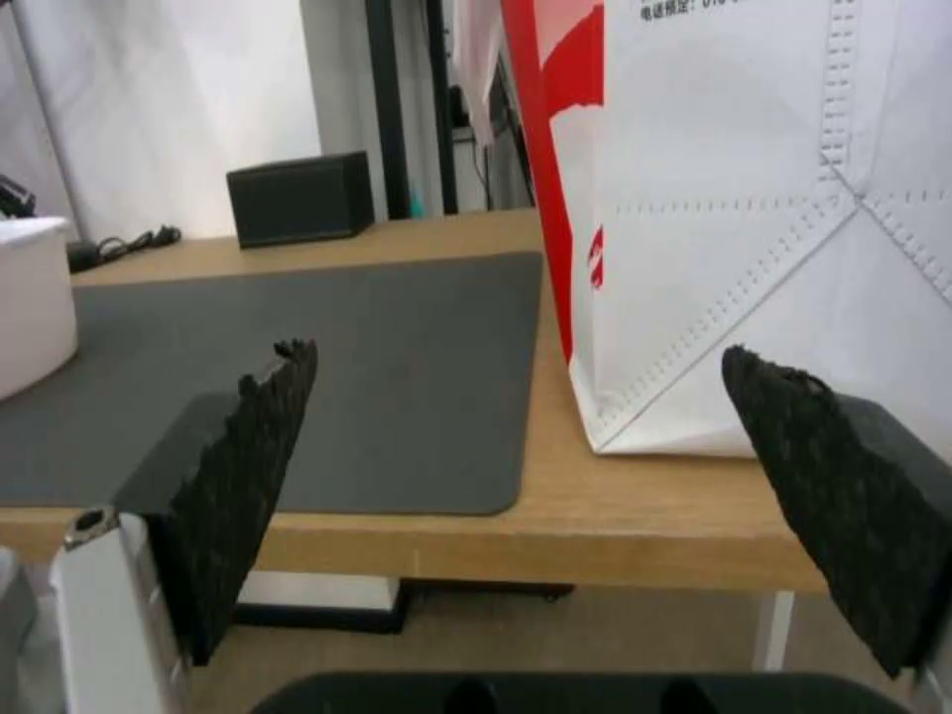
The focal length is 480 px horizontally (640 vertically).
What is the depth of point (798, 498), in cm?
9.7
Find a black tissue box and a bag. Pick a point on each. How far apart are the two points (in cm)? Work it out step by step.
Black tissue box: pixel (305, 199), depth ≈ 78.2 cm
Bag: pixel (742, 157), depth ≈ 20.2 cm
Offset across the image ≈ 41.0 cm
Depth offset = 78.2 - 20.2 = 58.0 cm
Total distance = sqrt(offset across the image^2 + depth offset^2) = sqrt(41.0^2 + 58.0^2) = 71.0 cm
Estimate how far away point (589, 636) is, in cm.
118.1
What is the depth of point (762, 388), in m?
0.107
